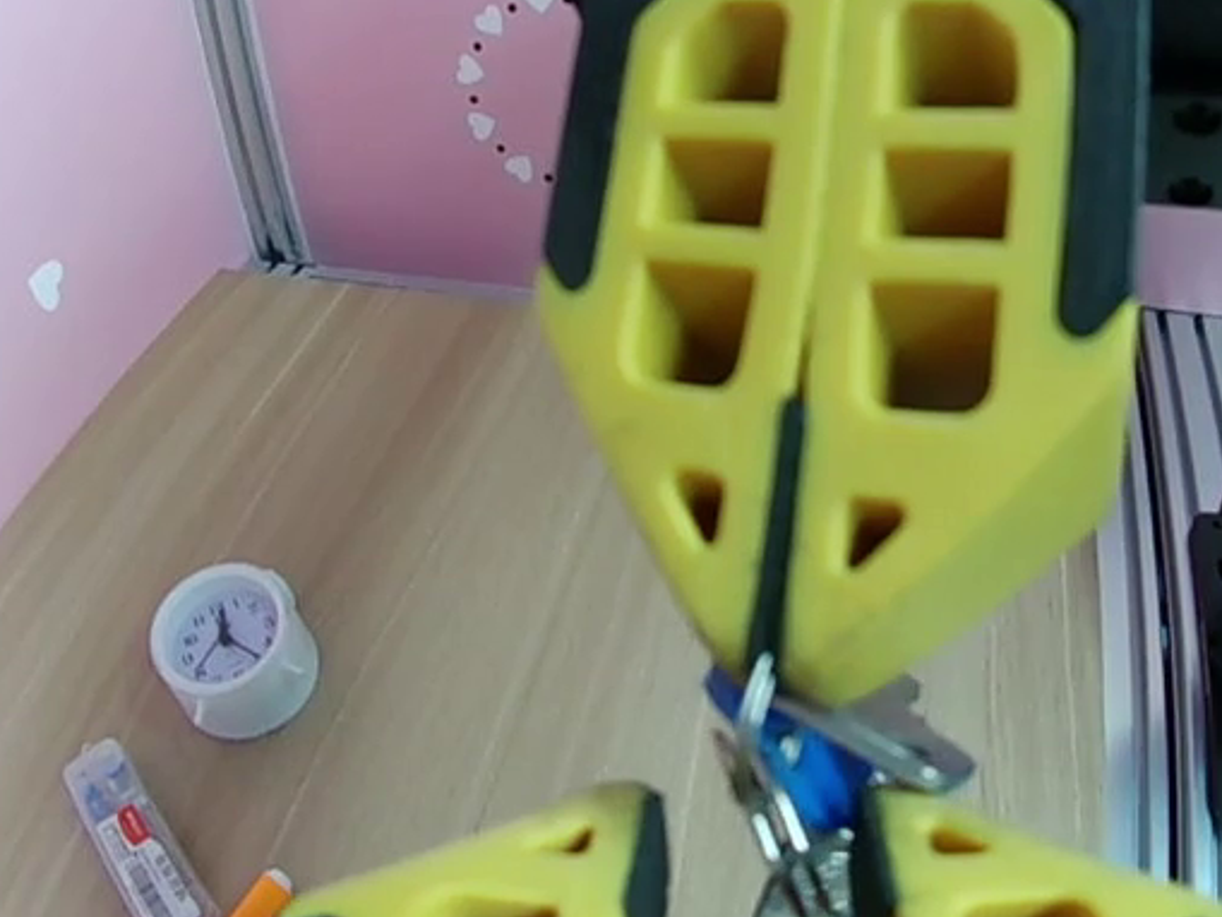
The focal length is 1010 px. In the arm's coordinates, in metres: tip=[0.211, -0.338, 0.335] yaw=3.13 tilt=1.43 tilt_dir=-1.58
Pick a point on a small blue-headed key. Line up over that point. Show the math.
Small blue-headed key: pixel (800, 764)
Going straight down, the gripper lands at: (781, 819)
Error right in the picture ≈ 0.002 m
Error up in the picture ≈ -0.002 m
Picture right, in the arm's axes = (cos(yaw), sin(yaw)) = (cos(3.13), sin(3.13)) = (-1.000, 0.012)
Picture up, in the arm's axes = (-sin(yaw), cos(yaw)) = (-0.012, -1.000)
Move = error right × picture right + error up × picture up = 0.002 × (-1.000, 0.012) + (-0.002) × (-0.012, -1.000) = (-0.002, 0.002) m
Target = tip + move = (0.211, -0.338) + (-0.002, 0.002) = (0.209, -0.336) m
Distance to move = √((-0.002)² + 0.002²) = 0.003 m
Lined up already (within 0.02 m)? 0.003 < 0.02, so yes
